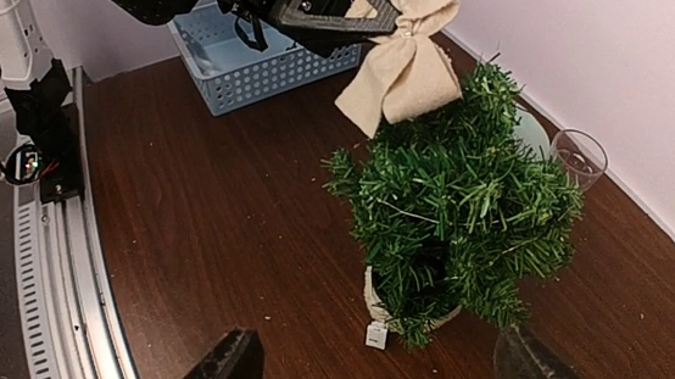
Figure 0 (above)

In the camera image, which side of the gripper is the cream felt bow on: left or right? right
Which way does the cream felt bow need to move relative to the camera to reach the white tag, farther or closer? farther
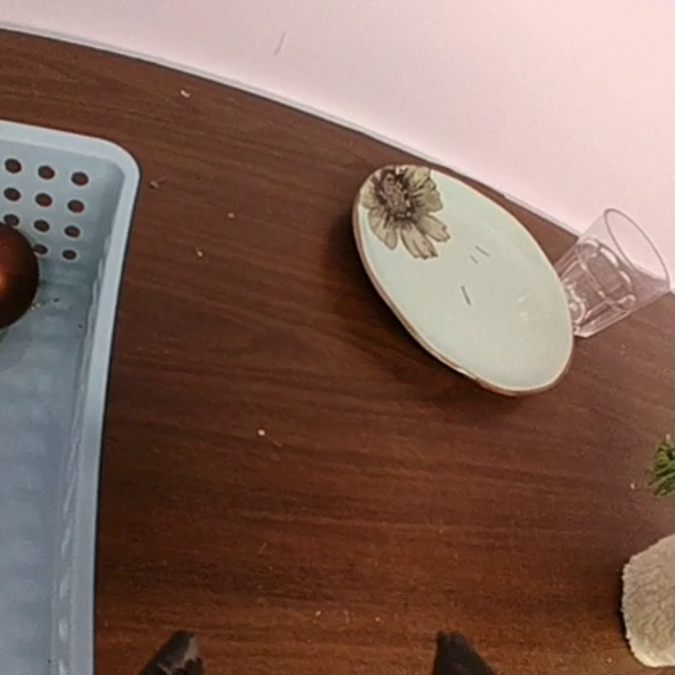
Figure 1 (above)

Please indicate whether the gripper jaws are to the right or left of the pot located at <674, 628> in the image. left
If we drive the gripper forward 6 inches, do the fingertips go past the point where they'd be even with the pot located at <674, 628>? yes
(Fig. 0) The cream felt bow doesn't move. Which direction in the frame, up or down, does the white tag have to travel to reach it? up
